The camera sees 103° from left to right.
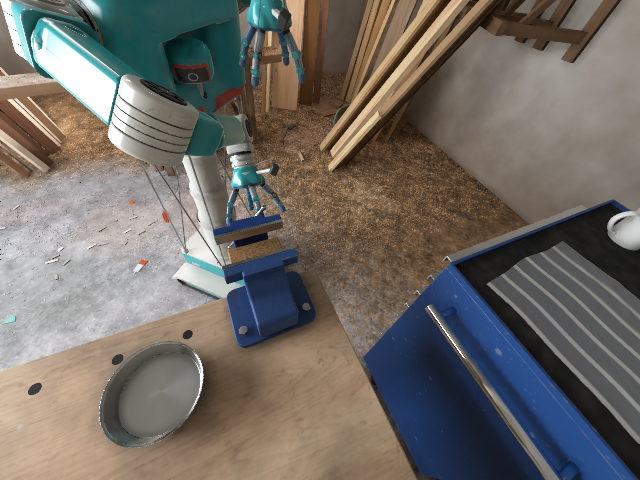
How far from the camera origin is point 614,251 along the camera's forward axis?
2.158 feet

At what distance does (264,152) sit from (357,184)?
92.8 centimetres

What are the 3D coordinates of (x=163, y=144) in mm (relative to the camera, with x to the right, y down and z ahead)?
(-212, -129, 344)

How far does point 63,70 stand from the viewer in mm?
366

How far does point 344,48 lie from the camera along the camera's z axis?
357.2 centimetres

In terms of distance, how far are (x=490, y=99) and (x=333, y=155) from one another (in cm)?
139.9

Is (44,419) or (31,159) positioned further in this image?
(31,159)

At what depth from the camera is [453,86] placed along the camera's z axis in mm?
2425

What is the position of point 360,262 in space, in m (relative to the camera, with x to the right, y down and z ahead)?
(0.275, 0.153, 1.725)

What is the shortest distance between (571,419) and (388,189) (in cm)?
196.5

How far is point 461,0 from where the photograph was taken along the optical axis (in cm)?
162.8

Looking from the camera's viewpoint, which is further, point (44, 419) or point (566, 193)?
point (566, 193)

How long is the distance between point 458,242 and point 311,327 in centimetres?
176.0

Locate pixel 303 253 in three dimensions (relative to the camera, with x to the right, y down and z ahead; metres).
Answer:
(-0.112, 0.092, 1.724)

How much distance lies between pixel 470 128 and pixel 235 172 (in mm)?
2542

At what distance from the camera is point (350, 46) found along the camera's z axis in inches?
141.13

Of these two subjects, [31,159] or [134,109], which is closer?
[134,109]

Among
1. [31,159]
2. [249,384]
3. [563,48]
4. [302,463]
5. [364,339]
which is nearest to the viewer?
[302,463]

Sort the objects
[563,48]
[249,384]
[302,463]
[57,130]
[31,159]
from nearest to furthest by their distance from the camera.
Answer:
[302,463], [249,384], [563,48], [31,159], [57,130]

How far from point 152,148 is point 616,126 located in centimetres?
243.1

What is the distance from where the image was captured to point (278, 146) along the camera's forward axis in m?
2.468

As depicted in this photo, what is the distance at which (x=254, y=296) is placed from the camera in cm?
48.6

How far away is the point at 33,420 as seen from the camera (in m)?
0.405
